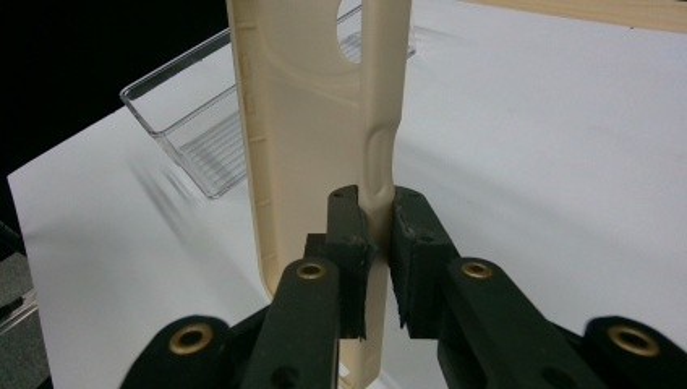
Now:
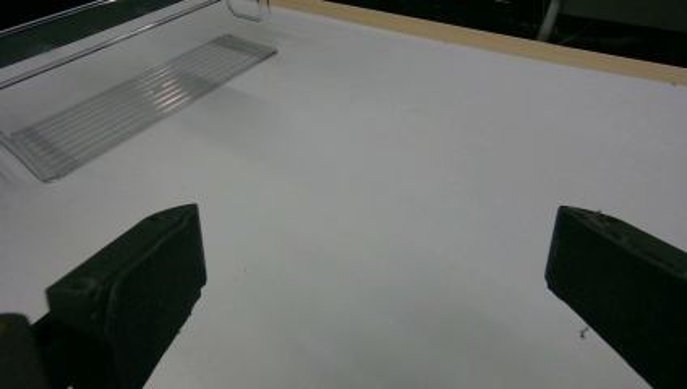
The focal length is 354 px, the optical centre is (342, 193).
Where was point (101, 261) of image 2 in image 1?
on the gripper
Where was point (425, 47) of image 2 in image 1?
[601, 37]
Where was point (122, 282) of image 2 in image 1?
on the gripper
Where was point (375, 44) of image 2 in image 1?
[531, 36]
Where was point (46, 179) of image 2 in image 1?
[211, 195]
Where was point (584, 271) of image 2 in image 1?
on the gripper
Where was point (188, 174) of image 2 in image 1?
hidden
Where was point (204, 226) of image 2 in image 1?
hidden
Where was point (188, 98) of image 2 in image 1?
hidden
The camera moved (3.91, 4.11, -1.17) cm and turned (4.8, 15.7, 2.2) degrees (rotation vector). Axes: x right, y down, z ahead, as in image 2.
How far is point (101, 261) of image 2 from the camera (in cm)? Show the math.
Same point in image 1: it moves with the camera, so can't triangulate
Depth ≈ 6.2 cm
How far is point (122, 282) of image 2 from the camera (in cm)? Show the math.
Same point in image 1: it moves with the camera, so can't triangulate
Depth ≈ 5.8 cm
